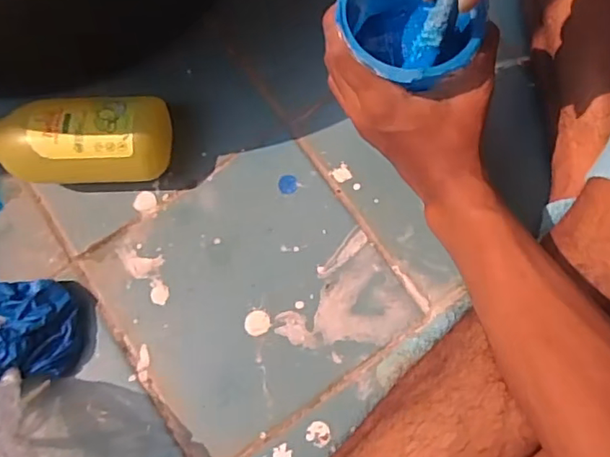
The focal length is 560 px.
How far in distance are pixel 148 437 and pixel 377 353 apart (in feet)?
0.58

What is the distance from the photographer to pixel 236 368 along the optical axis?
448 mm

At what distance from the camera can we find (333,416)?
16.90 inches

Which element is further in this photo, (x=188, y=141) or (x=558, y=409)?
(x=188, y=141)

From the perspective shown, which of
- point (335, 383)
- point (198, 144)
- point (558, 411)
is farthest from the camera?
point (198, 144)

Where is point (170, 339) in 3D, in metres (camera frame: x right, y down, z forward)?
(-0.101, 0.085, 0.459)

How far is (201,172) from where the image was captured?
48.9 cm

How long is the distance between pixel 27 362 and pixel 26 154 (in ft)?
0.50

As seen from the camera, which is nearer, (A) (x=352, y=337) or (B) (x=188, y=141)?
(A) (x=352, y=337)

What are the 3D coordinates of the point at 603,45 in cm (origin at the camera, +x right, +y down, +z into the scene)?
(22.7, -13.9, 39.7)

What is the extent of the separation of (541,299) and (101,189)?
1.183 feet

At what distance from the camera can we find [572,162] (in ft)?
1.32

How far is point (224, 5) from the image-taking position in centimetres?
52.3

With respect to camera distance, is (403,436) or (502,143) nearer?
(403,436)

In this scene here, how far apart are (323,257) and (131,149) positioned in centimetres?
16.7

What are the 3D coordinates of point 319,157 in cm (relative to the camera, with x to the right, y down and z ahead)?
(1.4, -6.1, 48.0)

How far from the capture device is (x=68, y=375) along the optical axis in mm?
462

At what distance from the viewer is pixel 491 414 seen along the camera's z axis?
0.30m

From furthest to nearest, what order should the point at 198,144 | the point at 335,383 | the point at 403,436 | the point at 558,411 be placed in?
the point at 198,144 > the point at 335,383 > the point at 403,436 > the point at 558,411

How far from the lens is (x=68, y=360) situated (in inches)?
17.91

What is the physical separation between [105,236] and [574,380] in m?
0.37

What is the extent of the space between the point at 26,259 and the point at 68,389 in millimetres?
111

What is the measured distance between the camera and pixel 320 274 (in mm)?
455
